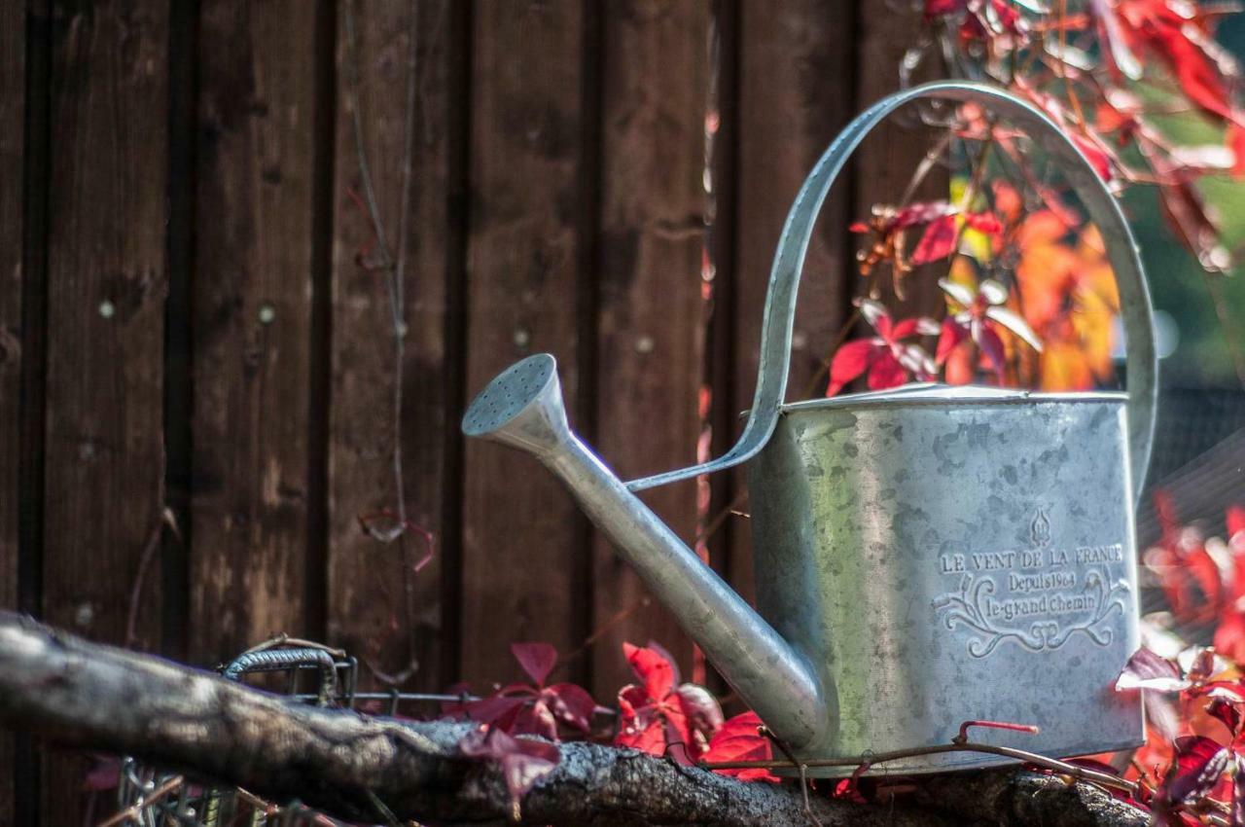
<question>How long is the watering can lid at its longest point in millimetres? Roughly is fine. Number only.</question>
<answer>184</answer>
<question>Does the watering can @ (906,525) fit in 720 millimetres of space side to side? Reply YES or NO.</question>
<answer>YES</answer>
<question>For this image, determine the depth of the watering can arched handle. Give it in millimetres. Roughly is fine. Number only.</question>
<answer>1023</answer>
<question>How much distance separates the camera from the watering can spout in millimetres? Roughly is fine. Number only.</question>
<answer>972</answer>
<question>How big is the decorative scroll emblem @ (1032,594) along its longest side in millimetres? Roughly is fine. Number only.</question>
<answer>105</answer>
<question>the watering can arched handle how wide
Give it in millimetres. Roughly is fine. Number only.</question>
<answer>266</answer>
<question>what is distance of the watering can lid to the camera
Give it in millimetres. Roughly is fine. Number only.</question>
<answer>1018</answer>
